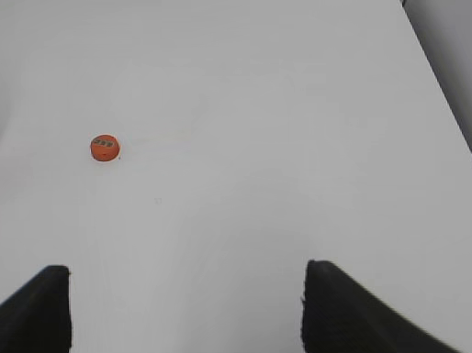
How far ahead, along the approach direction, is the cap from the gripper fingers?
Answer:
0.358 m or so.
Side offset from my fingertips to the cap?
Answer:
Roughly 0.080 m to the left.
